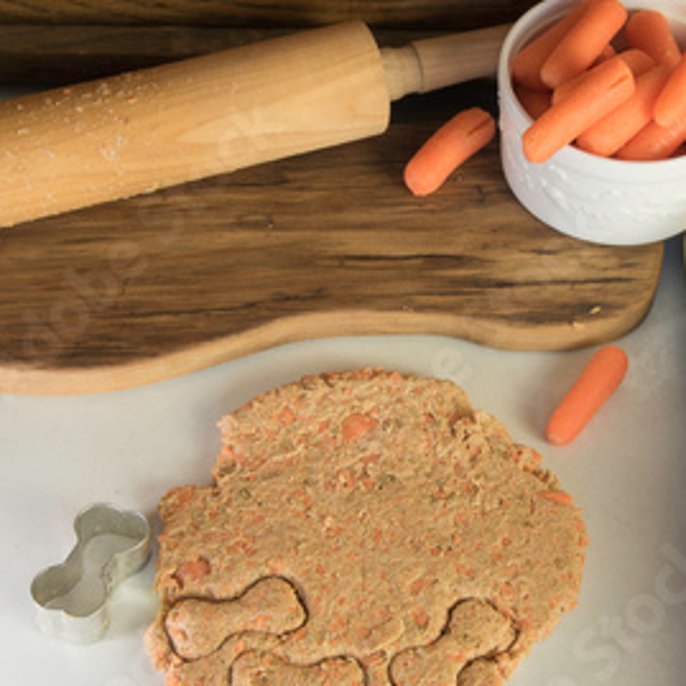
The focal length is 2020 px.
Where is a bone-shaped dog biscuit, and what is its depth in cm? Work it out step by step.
Position in the image: (233, 618)
Opposite edges: (169, 633), (299, 600)
Apparent span = √((299 − 169)² + (633 − 600)²) = 134 px
Actual span ≈ 5.5 cm
Depth = focal length × actual span / apparent span = 2020 × 5.5 / 134 = 82.9 cm
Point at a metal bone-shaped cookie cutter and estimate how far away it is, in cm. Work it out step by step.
Position in the image: (90, 572)
Opposite edges: (52, 633), (128, 511)
Apparent span = √((128 − 52)² + (633 − 511)²) = 144 px
Actual span ≈ 6.0 cm
Depth = focal length × actual span / apparent span = 2020 × 6.0 / 144 = 84.2 cm
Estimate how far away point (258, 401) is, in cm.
88.3
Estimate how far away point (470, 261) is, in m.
0.930
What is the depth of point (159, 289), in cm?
91.1
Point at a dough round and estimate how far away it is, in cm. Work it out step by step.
Position in the image: (360, 569)
Opposite edges: (156, 666), (554, 478)
Apparent span = √((554 − 156)² + (666 − 478)²) = 440 px
Actual span ≈ 18.4 cm
Depth = focal length × actual span / apparent span = 2020 × 18.4 / 440 = 84.5 cm
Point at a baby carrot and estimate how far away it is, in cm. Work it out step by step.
Position in the image: (580, 110)
Opposite edges: (524, 154), (628, 70)
Apparent span = √((628 − 524)² + (154 − 70)²) = 134 px
Actual span ≈ 5.8 cm
Depth = focal length × actual span / apparent span = 2020 × 5.8 / 134 = 87.4 cm
